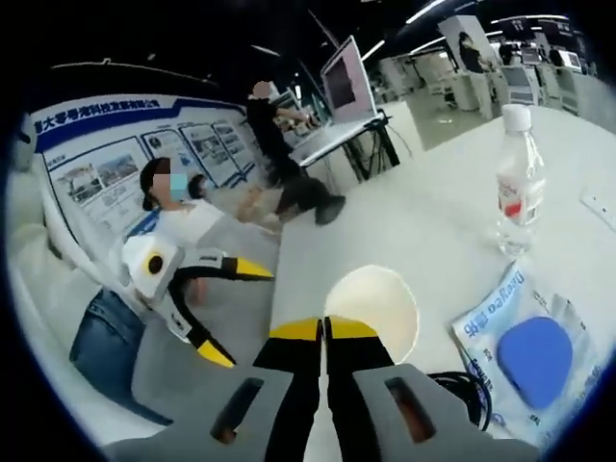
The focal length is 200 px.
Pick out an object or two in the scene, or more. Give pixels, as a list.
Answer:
- person (188,218)
- blue disc (525,358)
- bottle (515,197)

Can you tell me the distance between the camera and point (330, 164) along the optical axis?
1.780 m

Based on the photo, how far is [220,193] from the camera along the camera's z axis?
5.528 feet

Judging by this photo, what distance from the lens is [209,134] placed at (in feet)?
9.500

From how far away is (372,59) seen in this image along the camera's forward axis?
3685 mm

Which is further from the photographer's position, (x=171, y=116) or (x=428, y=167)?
(x=171, y=116)

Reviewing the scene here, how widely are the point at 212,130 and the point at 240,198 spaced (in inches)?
93.55

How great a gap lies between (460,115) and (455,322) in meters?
4.189

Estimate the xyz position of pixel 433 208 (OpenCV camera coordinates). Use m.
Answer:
(0.206, -0.030, 0.328)

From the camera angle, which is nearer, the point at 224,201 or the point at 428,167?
the point at 428,167

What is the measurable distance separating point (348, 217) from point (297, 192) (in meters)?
1.289

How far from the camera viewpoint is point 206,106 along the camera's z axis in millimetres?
3071

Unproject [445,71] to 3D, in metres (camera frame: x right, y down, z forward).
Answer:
(2.609, -3.188, 2.707)

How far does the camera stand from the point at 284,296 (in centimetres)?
34.4

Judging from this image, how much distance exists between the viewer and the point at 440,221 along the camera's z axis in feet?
0.962

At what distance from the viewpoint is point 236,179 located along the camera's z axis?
3.244m

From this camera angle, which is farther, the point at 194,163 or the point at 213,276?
the point at 194,163

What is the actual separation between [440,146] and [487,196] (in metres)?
0.306
